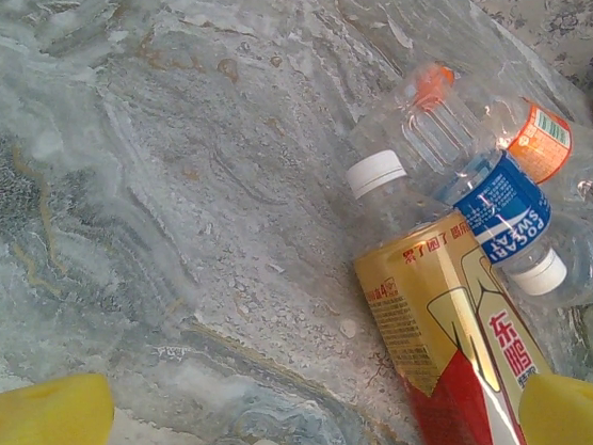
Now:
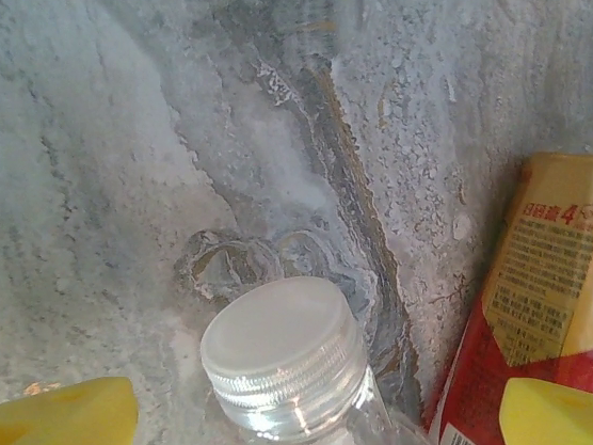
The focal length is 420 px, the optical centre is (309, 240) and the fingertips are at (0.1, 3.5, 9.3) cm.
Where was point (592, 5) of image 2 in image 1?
[328, 153]
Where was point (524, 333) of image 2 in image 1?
[419, 372]
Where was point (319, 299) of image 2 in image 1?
out of view
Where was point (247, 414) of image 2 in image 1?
out of view
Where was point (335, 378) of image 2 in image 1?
out of view
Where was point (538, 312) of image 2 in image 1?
[414, 355]
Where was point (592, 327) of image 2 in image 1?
[440, 345]
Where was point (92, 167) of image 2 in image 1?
out of view
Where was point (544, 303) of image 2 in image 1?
[413, 348]
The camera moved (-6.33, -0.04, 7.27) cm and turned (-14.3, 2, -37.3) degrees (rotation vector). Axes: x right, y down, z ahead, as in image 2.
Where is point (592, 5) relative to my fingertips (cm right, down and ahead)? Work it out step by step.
Match in image 1: (328, 153)
Lens distortion: small
With the camera's turn undone = (328, 153) rotated by (14.3, -2, 37.3) degrees = (403, 72)
Parallax in x = 403 − 592 = -189 px
Pixels from centre = 403 − 309 = 94 px
Depth = (focal length × move right − pixels from centre × move ahead) ÷ parallax = (420 × (-6.33) − 94 × 7.27) ÷ (-189) = (-2658.6 − 683.38) ÷ (-189) = -3341.98 ÷ (-189) = 17.7 cm
Right of the camera ≈ 12.1 cm
Down from the camera ≈ -10.0 cm
Offset = (right, down, depth) − fingertips = (12.1, -10.0, 17.7) − (0.1, 3.5, 9.3) = (12.0, -13.5, 8.4) cm
Between the fingers? no
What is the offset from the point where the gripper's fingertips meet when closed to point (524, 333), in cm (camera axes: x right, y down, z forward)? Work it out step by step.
Match in image 1: (419, 372)
Lens distortion: small
With the camera's turn undone = (419, 372) rotated by (14.3, -2, 37.3) degrees = (334, 301)
Parallax in x = 334 − 524 = -190 px
Pixels from centre = 334 − 309 = 25 px
Depth = (focal length × move right − pixels from centre × move ahead) ÷ parallax = (420 × (-6.33) − 25 × 7.27) ÷ (-190) = (-2658.6 − 181.75) ÷ (-190) = -2840.35 ÷ (-190) = 14.9 cm
Right of the camera = (x − centre x) × depth ÷ focal length = (524 − 309) × 14.9 ÷ 420 = 7.6 cm
Down from the camera = (y − centre y) × depth ÷ focal length = (333 − 240) × 14.9 ÷ 420 = 3.3 cm
Offset = (right, down, depth) − fingertips = (7.6, 3.3, 14.9) − (0.1, 3.5, 9.3) = (7.5, -0.2, 5.6) cm
Between the fingers? no
